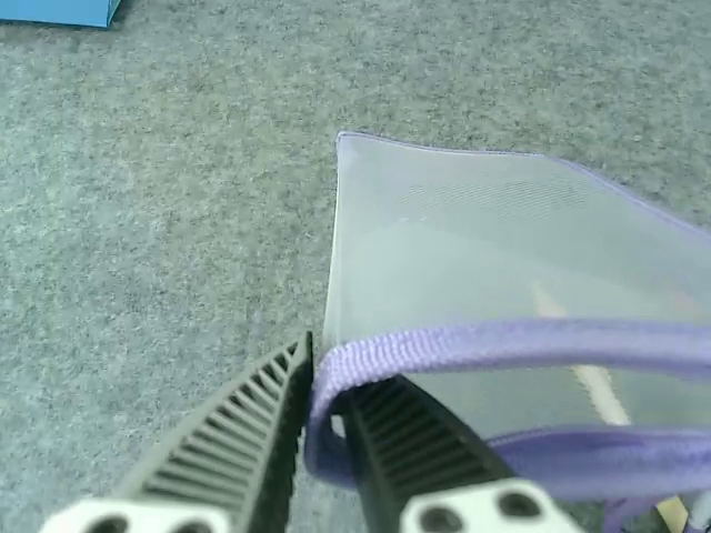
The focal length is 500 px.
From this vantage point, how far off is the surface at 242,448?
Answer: Around 8.5 centimeters
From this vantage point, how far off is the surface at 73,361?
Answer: Around 26.7 centimeters
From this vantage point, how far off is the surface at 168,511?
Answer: Around 7.2 centimeters
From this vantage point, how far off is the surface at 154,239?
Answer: Around 28.9 centimeters
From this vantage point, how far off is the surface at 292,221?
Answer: Around 28.7 centimeters
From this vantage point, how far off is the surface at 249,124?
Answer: Around 31.3 centimeters
